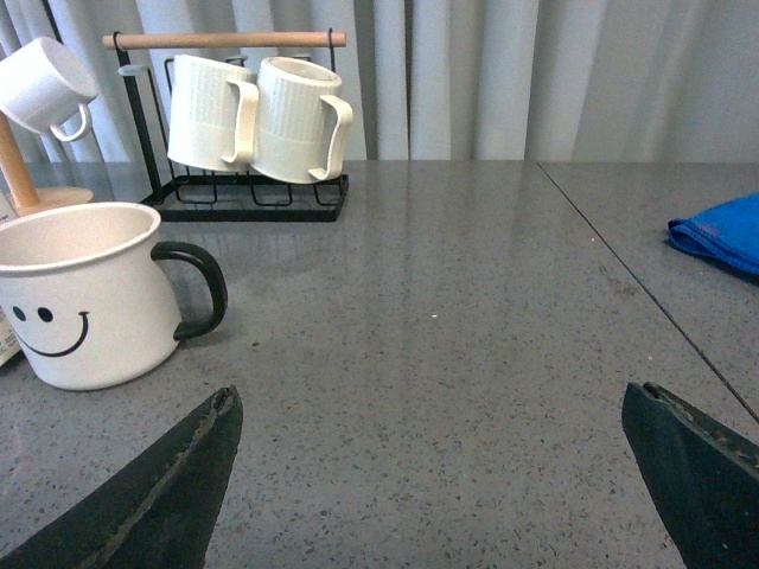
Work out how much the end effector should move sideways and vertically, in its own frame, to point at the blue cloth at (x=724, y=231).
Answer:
Shift 295 mm right and 92 mm down.
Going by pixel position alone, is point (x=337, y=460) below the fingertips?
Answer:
Yes.
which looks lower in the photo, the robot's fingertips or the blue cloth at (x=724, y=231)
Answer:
In the photo, the robot's fingertips appear lower than the blue cloth at (x=724, y=231).
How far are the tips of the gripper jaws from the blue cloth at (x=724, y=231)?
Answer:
That's about 437 mm.
